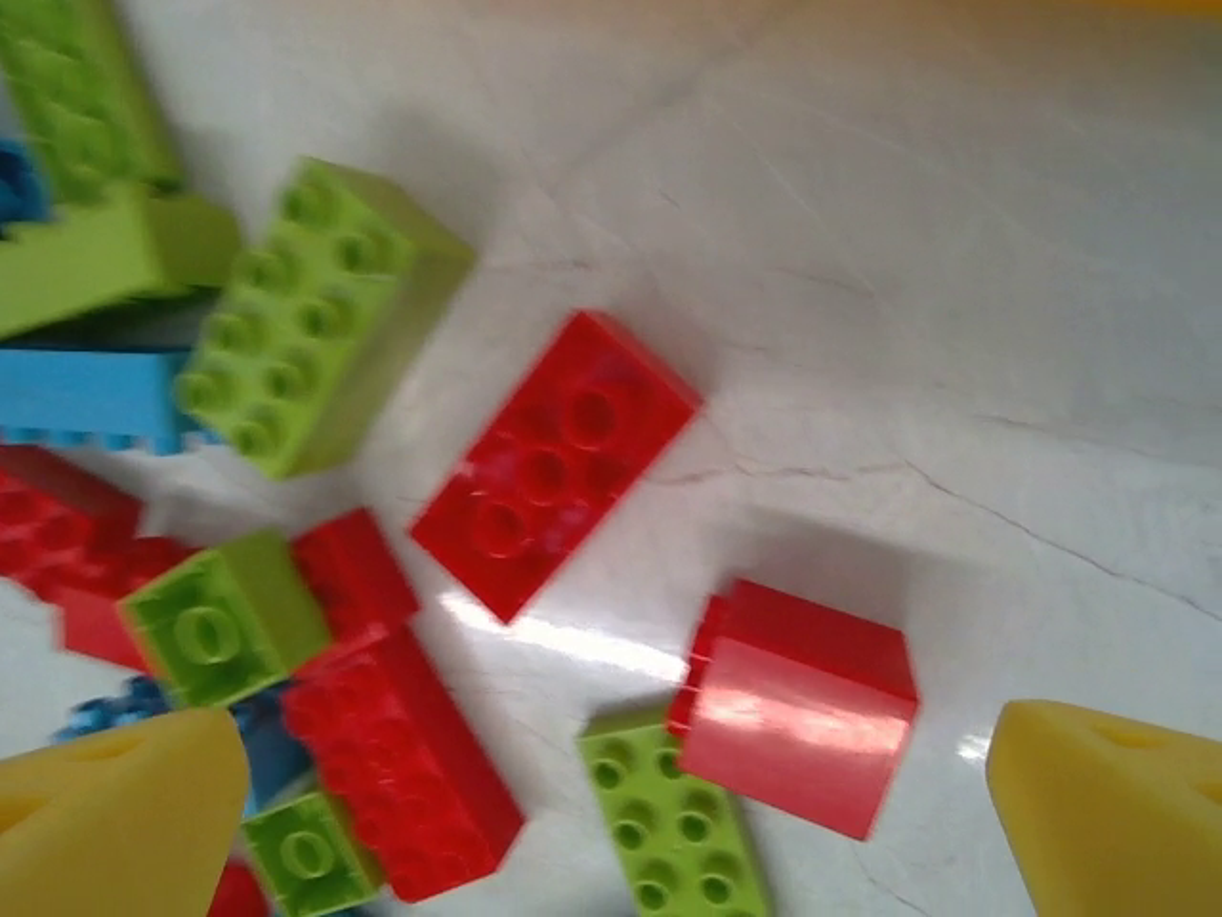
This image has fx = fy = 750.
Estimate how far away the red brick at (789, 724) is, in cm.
14.7
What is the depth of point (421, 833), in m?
0.186
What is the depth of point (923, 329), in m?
0.150
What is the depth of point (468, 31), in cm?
16.5
